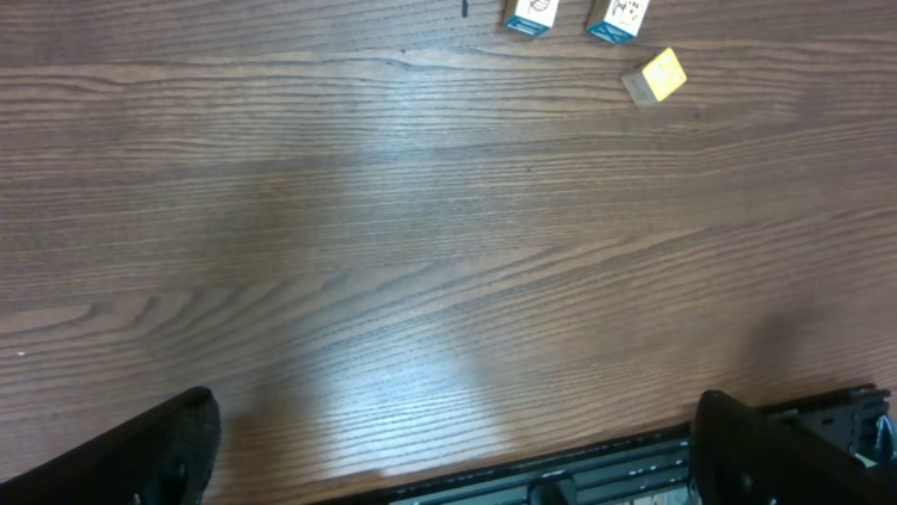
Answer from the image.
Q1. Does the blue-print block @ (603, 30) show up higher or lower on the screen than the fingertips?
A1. higher

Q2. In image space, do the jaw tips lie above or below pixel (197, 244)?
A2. below

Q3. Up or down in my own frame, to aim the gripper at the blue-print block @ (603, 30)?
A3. up

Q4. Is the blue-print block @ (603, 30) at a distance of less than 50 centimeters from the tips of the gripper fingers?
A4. yes

